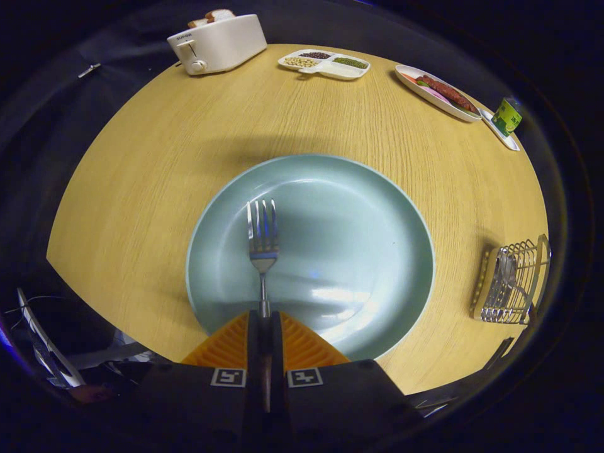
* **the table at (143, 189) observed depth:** 0.202 meters
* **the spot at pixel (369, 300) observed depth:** 0.162 meters
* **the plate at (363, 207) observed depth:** 0.183 meters
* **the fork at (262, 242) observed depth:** 0.169 meters
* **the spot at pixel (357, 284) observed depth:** 0.167 meters
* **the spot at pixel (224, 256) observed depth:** 0.168 meters
